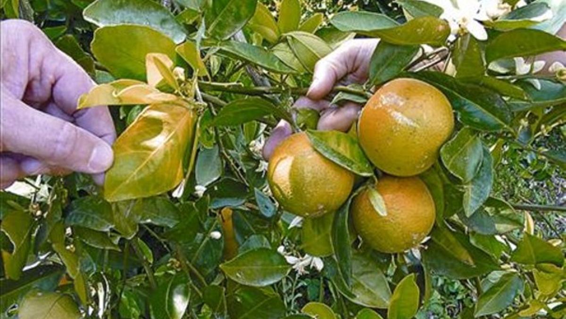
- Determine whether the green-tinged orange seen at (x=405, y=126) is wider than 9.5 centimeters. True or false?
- false
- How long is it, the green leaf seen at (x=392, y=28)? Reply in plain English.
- Measured end to end, the green leaf seen at (x=392, y=28) is approximately 8.9 centimeters.
